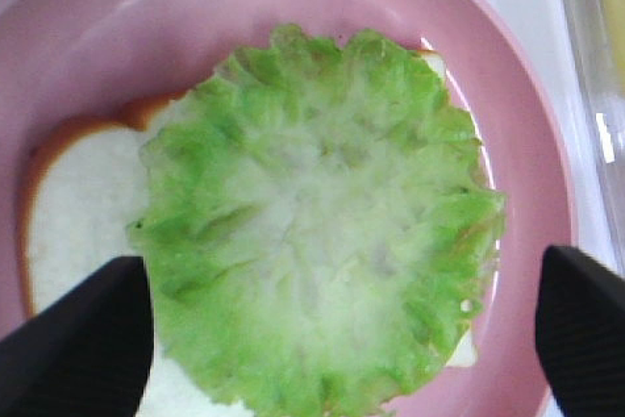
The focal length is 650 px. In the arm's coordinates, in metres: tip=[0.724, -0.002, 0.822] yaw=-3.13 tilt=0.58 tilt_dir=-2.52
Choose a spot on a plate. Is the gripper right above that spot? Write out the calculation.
Plate: at (130, 16)
Spot straight below the gripper: (226, 233)
Gap right in the image ≈ -0.020 m
Gap up in the image ≈ 0.058 m
Image right, in the arm's axes = (cos(yaw), sin(yaw)) = (cos(-3.13), sin(-3.13)) = (-1.000, -0.012)
Image up, in the arm's axes = (-sin(yaw), cos(yaw)) = (0.012, -1.000)
Move = gap right · image right + gap up · image up = -0.020 · (-1.000, -0.012) + 0.058 · (0.012, -1.000) = (0.021, -0.058) m
New position = tip + move = (0.724, -0.002) + (0.021, -0.058) = (0.745, -0.060) m
Distance to move = √(0.021² + (-0.058)²) = 0.062 m
Lined up (within 0.02 m)? 0.062 ≥ 0.02, so no
